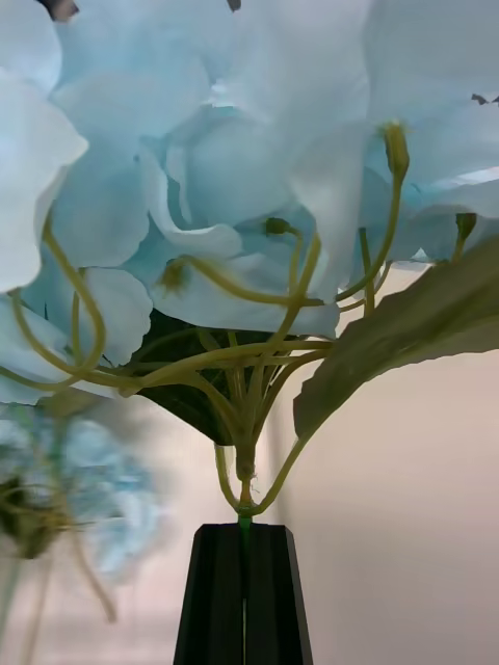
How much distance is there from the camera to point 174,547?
0.35 meters

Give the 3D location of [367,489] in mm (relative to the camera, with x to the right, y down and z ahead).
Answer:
(109, 143, 368)

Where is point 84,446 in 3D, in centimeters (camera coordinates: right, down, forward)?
(-13.1, 9.2, 32.8)

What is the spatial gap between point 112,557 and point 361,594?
8.31 inches

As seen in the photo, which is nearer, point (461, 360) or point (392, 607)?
point (392, 607)

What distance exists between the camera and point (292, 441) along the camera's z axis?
0.39 m

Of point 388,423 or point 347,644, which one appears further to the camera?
point 388,423

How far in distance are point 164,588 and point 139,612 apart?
1.03 inches

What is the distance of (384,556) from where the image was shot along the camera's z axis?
0.35m

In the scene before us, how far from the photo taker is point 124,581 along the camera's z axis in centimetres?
34.4

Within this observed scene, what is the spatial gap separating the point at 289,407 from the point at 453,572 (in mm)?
194

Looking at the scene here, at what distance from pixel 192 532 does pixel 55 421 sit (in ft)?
0.50

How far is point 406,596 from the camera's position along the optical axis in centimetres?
33.3

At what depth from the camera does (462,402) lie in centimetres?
39.2

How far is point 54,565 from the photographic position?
0.35 meters

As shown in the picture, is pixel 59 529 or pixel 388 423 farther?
pixel 388 423

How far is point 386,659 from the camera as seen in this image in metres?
0.32

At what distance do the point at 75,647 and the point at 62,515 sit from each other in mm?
107

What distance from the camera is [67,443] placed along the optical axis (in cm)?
32.7

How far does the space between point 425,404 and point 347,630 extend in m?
0.21

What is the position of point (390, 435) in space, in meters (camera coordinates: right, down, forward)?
(0.136, 0.098, 0.385)
